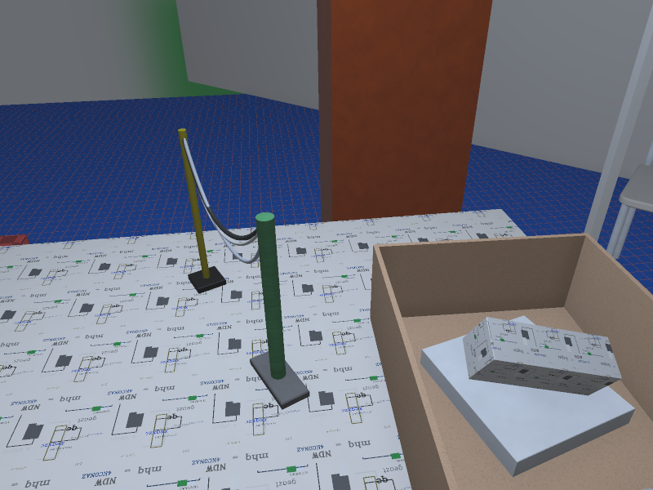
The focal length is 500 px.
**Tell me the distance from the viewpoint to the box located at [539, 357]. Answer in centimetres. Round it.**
69 cm

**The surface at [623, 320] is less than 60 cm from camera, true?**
No

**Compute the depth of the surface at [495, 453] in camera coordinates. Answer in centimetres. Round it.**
72 cm

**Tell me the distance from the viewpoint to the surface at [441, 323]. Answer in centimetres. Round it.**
96 cm

